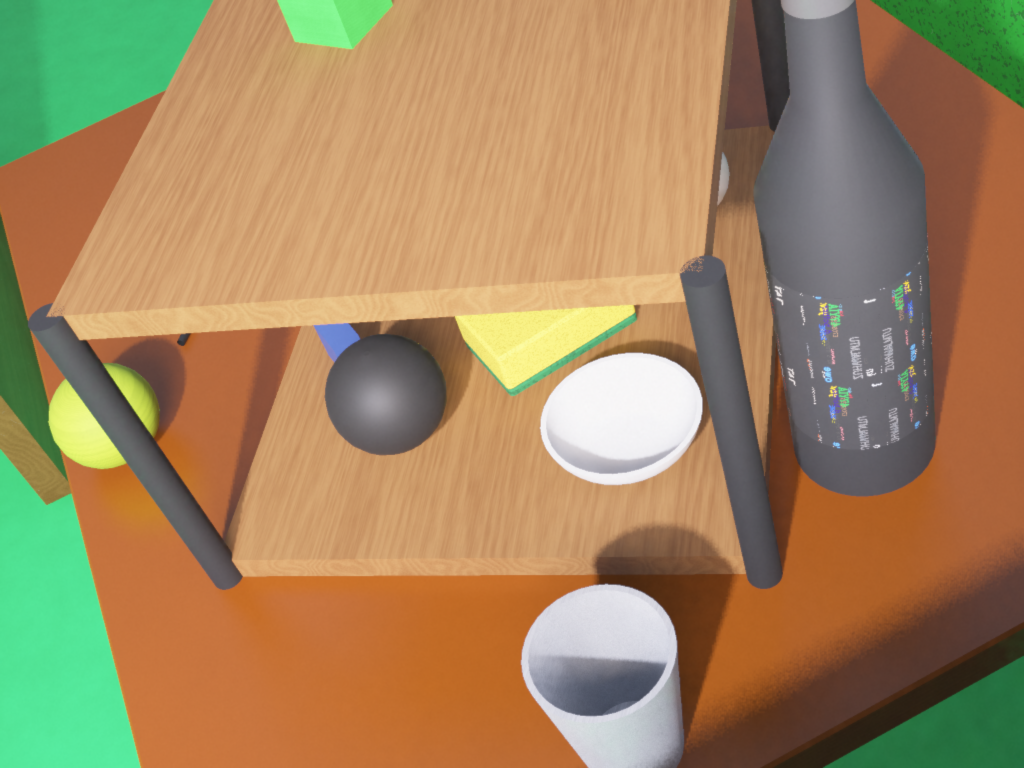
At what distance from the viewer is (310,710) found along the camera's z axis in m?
0.724

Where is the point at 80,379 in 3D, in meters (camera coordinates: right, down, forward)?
(-0.210, -0.002, 0.664)

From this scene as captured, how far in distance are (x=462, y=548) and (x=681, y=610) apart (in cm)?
12.6

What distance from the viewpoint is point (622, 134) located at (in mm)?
629

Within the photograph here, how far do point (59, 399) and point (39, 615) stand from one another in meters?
0.989

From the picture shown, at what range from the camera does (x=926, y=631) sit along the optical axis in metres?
0.665

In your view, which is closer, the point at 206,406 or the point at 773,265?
the point at 773,265

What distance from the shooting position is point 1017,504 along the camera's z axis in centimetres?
70.0

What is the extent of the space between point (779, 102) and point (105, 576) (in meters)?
0.526

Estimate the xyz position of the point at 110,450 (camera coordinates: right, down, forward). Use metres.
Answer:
(-0.251, 0.042, 0.852)

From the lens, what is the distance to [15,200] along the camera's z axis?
1135mm

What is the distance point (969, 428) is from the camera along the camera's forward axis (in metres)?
0.739

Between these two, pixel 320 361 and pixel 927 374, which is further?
pixel 320 361

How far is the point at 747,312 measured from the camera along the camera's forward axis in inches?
32.11

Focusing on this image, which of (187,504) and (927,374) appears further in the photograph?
(187,504)

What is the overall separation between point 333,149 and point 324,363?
0.228 meters

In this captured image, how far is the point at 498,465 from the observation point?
78.4 centimetres
